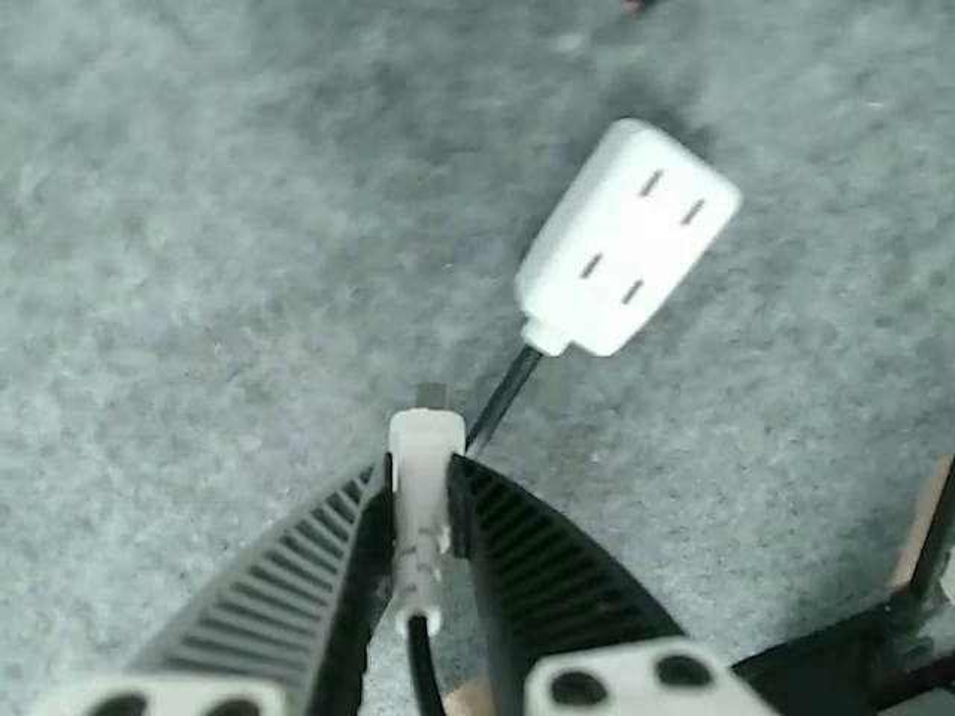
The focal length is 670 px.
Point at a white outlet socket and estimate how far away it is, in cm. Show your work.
Position in the image: (628, 237)
Edge pixels: (537, 347), (687, 151)
Size in pixels = √((687 − 537)² + (347 − 151)²) = 247 px
Actual size ≈ 5.8 cm
Distance = focal length × actual size / size in pixels = 670 × 5.8 / 247 = 15.7 cm
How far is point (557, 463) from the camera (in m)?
0.208
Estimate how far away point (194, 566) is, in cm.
22.3
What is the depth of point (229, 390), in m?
0.192
